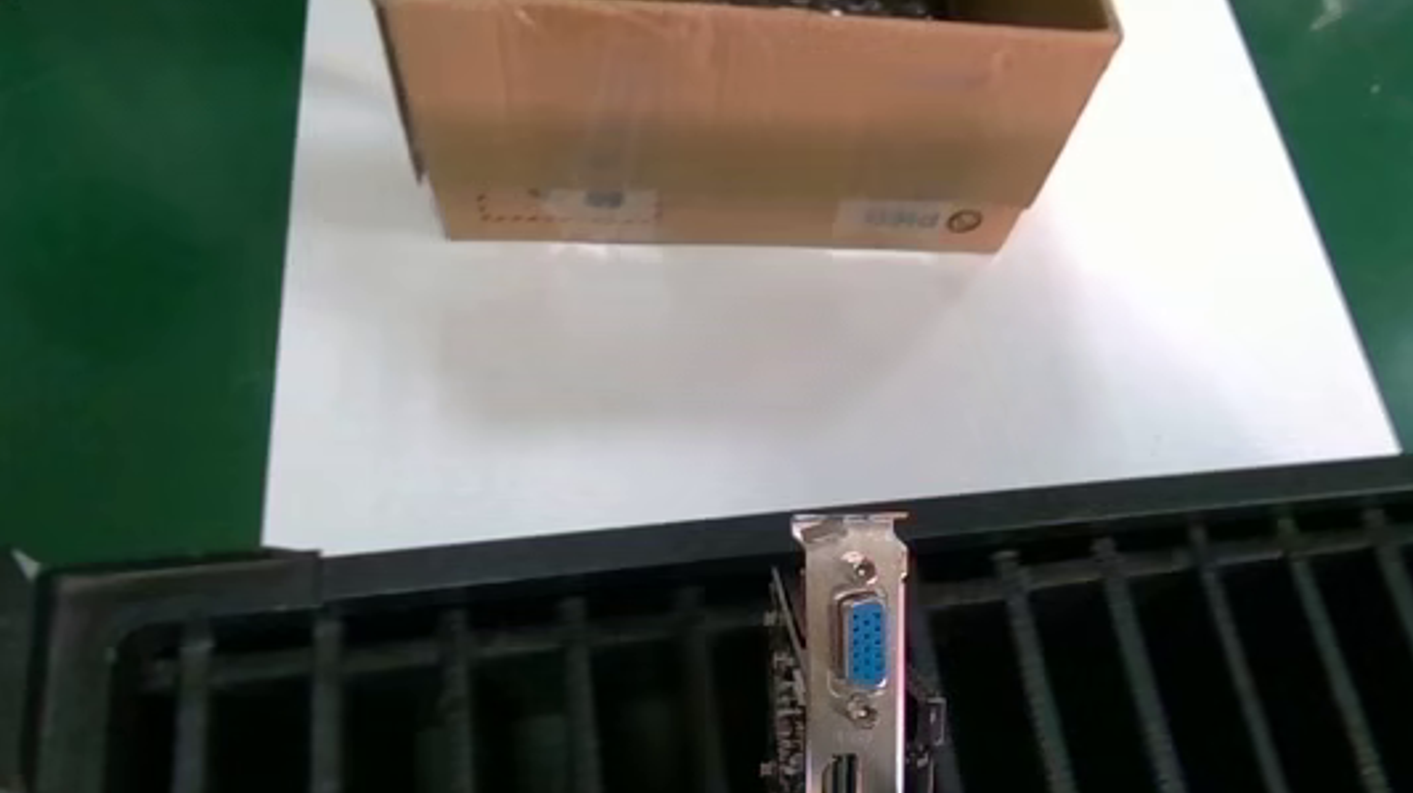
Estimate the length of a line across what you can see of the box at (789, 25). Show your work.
True size ≈ 29.8 cm
Opposite edges: (383, 25), (1114, 25)
Apparent size = 1114 - 383 = 731 px
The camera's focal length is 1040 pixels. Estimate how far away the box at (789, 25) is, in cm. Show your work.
Distance from the camera = focal length × true size / apparent size = 1040 × 29.8 / 731 = 42.4 cm
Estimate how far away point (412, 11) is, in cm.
39.7
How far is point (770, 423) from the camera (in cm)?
51.2
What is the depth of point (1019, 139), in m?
0.49
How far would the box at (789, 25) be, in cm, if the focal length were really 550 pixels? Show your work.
Distance from the camera = focal length × true size / apparent size = 550 × 29.8 / 731 = 22.4 cm
